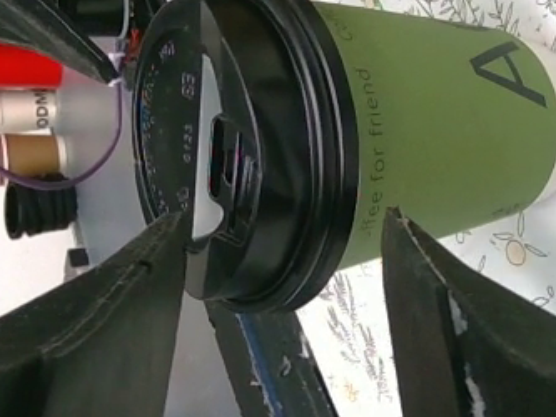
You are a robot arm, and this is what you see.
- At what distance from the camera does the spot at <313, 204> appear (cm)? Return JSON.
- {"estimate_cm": 14.6}
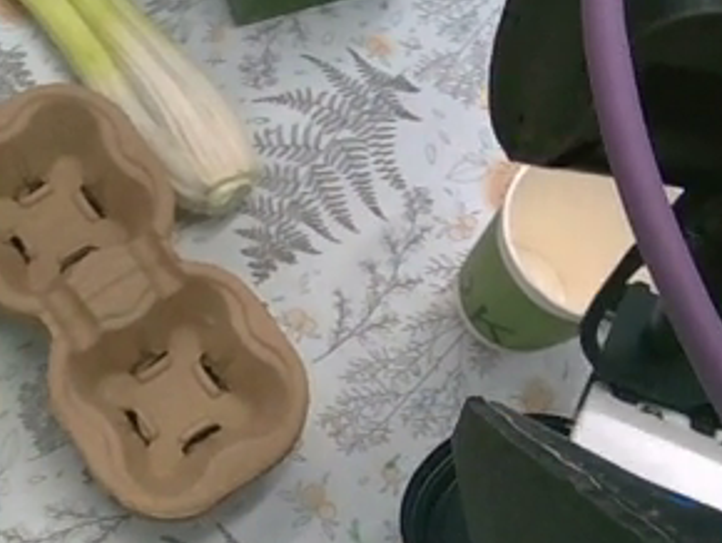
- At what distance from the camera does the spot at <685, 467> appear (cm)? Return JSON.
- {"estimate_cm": 24.4}
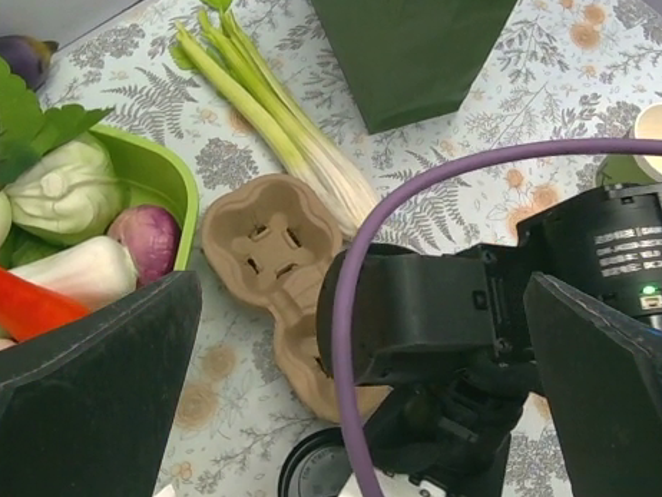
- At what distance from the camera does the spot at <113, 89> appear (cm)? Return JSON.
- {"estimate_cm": 58.8}
